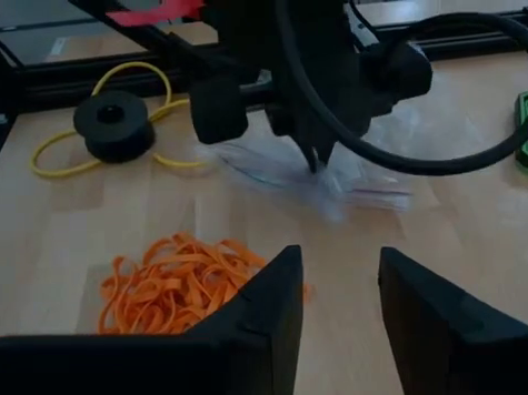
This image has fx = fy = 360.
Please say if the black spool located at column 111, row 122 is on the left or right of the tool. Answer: Left.
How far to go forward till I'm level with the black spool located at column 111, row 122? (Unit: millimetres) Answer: Approximately 257 millimetres.
